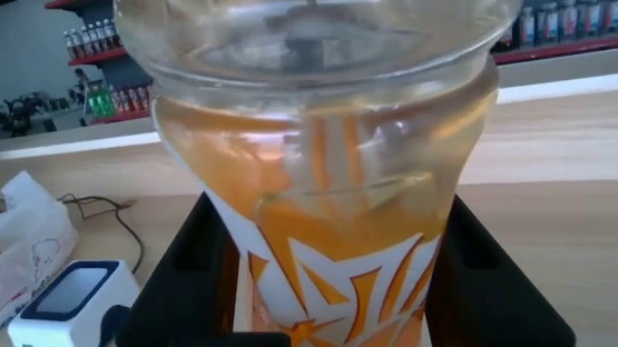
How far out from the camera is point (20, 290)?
50.8 cm

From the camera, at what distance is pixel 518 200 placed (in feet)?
1.668

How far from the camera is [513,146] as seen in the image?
521 millimetres

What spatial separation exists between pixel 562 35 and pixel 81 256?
187.3 cm

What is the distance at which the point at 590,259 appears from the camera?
0.388 m

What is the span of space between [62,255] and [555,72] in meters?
0.771

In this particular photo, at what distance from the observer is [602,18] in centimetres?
147.9

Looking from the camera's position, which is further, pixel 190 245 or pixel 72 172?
pixel 72 172

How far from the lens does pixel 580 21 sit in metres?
1.510

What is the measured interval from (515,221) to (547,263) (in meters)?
0.080

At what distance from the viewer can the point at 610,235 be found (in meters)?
0.416

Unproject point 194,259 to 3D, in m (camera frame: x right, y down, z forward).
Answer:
(-0.027, 0.020, 0.085)

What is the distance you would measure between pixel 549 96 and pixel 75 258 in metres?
0.739

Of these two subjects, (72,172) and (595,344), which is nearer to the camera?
(595,344)

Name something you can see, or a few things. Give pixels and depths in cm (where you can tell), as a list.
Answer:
- bottle (332, 209)
- scanner (67, 304): 39.8 cm

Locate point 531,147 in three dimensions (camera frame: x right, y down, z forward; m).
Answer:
(0.310, -0.036, 0.516)

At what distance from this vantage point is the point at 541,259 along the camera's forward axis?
402mm

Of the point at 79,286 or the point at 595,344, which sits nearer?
the point at 595,344
